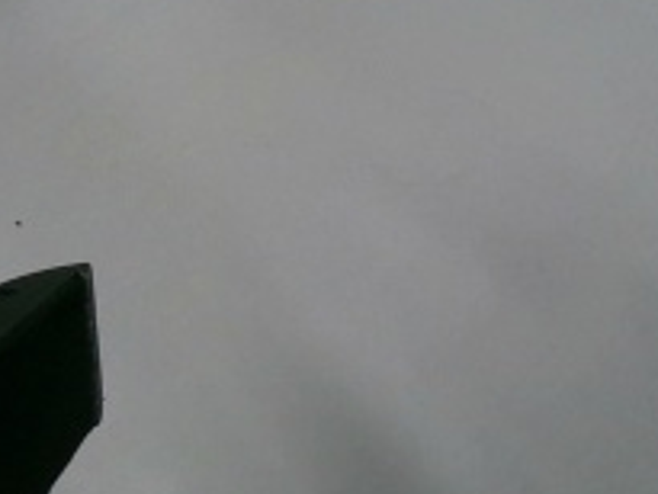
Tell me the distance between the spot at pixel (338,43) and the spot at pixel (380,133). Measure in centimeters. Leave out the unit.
4.9
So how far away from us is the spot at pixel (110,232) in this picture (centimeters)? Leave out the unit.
21.9
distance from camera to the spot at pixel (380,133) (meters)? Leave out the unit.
0.213
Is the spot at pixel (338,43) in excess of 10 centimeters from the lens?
yes
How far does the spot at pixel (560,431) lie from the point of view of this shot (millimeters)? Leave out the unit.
147
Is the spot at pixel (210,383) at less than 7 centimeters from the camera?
no
